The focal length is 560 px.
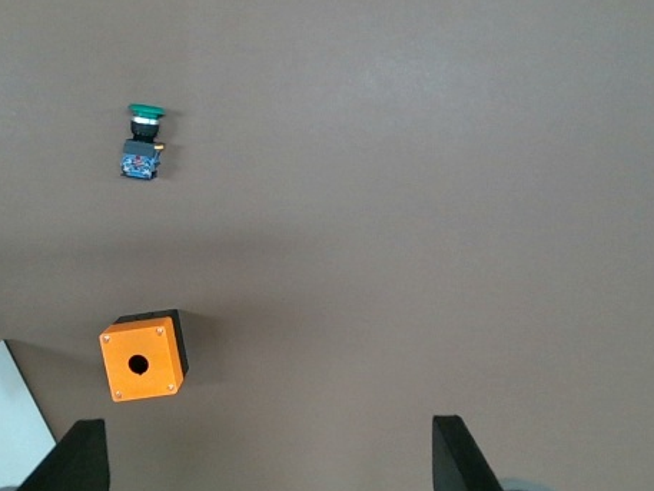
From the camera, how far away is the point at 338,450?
0.684 meters

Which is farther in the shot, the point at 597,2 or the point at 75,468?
the point at 597,2

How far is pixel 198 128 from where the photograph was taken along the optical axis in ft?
1.994

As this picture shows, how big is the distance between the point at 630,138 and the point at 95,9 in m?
0.608

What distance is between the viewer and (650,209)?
64.0 centimetres

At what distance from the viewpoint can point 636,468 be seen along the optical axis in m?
0.699

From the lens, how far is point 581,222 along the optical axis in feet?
2.100

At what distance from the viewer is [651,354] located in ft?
2.206

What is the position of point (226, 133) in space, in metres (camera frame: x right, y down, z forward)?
(-0.112, -0.125, 0.610)

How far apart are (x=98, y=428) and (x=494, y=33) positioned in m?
0.584

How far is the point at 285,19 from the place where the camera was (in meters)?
0.589

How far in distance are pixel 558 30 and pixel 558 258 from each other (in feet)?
0.830

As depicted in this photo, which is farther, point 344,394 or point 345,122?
point 344,394

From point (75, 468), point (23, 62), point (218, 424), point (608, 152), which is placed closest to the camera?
point (75, 468)

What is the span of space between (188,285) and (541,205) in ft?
1.362

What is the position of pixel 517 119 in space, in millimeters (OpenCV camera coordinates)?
(211, -140, 616)

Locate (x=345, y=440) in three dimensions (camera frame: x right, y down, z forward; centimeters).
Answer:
(2.2, 23.6, 68.2)

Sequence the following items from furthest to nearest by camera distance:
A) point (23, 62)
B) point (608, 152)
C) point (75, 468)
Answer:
point (608, 152)
point (23, 62)
point (75, 468)

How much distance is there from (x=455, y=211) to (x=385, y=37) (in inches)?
8.15

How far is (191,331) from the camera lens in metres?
0.651

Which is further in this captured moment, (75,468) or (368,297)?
(368,297)

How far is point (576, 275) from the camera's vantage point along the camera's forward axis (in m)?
0.652

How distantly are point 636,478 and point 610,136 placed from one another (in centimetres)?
42.2
